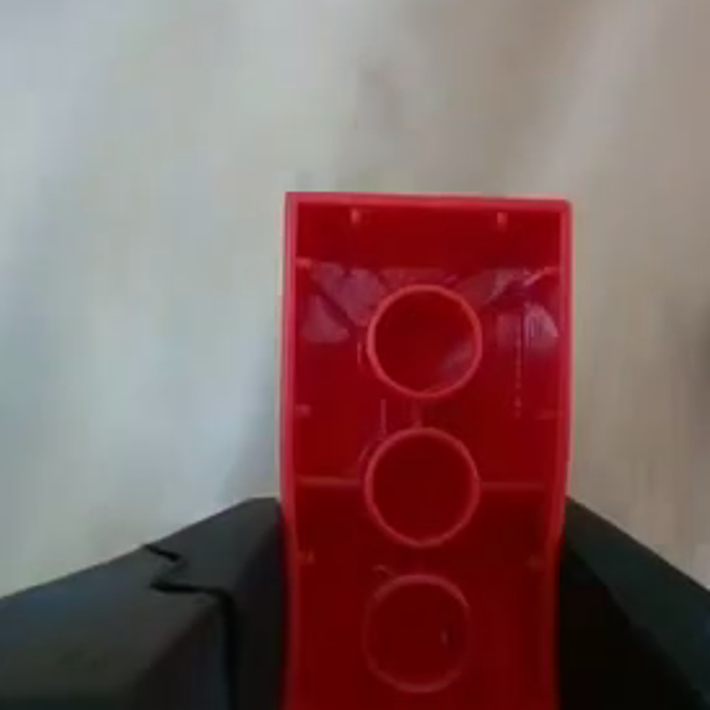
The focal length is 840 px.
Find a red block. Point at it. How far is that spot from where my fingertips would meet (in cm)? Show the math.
Where the fingertips would meet: pixel (402, 543), depth ≈ 11.0 cm
Red block: pixel (428, 275), depth ≈ 9.9 cm
Ahead = object depth - fingertip depth = 9.9 - 11.0 = -1.1 cm
Right of the fingertips ≈ 0.2 cm
Down from the fingertips ≈ -3.3 cm
Straight-line distance = sqrt(ahead^2 + right^2 + down^2) = sqrt((-1.1)^2 + 0.2^2 + (-3.3)^2) = 3.5 cm
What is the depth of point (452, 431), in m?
0.097
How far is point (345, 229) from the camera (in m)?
0.098
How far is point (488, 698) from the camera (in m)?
0.094
